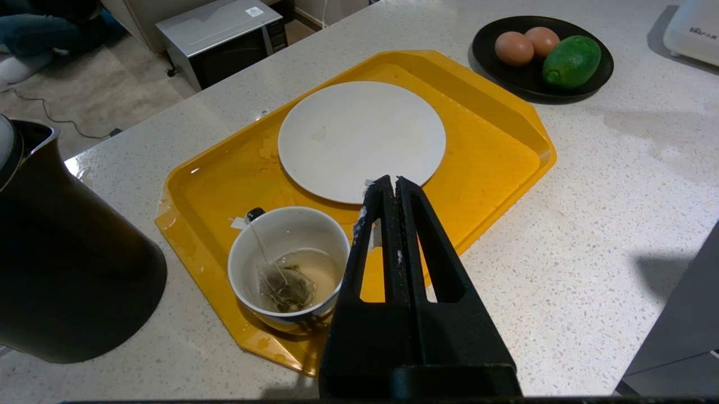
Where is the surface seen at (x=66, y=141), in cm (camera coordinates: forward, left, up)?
(158.6, 131.4, 29.6)

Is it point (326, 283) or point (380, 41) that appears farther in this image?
point (380, 41)

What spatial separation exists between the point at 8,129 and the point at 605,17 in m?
0.827

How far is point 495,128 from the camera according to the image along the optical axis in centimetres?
48.4

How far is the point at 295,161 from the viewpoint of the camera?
1.417 feet

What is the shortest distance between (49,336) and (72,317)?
23 millimetres

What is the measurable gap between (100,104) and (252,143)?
1758 mm

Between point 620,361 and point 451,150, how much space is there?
0.915 ft

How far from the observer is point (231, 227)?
0.397 m

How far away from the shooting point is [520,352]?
32.5cm

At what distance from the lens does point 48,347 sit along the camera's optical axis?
11.47 inches

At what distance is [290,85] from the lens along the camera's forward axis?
21.17 inches

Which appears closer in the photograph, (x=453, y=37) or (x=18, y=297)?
(x=18, y=297)

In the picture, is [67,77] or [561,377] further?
[67,77]

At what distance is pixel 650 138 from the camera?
473 millimetres

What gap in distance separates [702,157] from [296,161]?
20.01 inches

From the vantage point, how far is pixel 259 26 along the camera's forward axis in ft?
5.512

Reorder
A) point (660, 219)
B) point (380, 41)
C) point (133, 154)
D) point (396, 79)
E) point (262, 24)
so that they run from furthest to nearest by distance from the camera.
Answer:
1. point (262, 24)
2. point (380, 41)
3. point (396, 79)
4. point (133, 154)
5. point (660, 219)

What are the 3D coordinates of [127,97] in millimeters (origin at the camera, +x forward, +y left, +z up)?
(1780, 1166, 549)

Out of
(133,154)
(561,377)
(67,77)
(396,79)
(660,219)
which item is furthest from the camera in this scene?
(67,77)

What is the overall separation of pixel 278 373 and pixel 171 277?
0.152m

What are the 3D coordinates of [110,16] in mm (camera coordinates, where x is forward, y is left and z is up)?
(2034, 1434, 1090)

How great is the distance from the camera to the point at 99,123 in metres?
1.663
